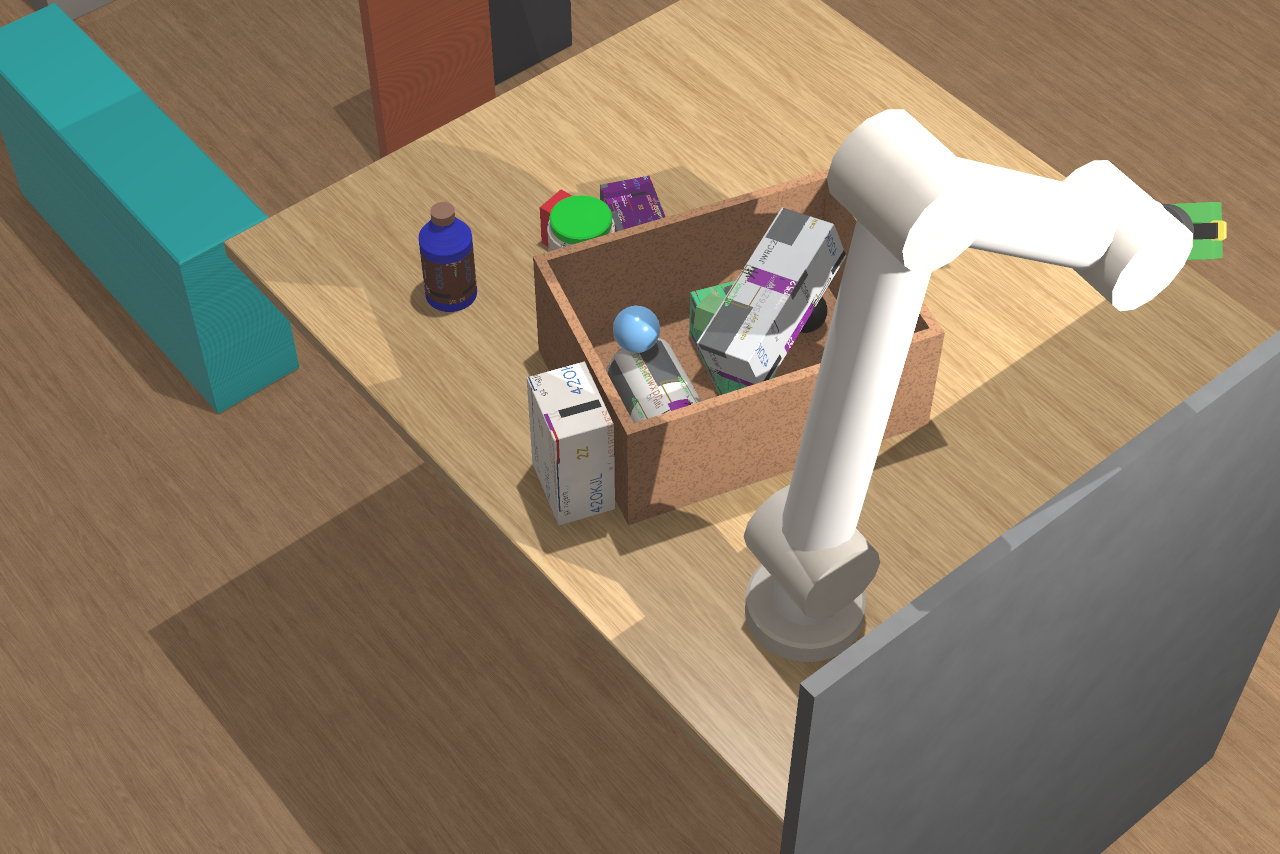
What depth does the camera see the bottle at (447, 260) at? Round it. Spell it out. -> Two hundred forty-seven centimetres.
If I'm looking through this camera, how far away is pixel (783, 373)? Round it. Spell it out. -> Two hundred forty-seven centimetres.
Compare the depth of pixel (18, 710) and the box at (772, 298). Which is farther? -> Pixel (18, 710).
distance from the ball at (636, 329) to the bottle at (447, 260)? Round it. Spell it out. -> Twenty-nine centimetres.
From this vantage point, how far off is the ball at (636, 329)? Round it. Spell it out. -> Two hundred thirty-three centimetres.
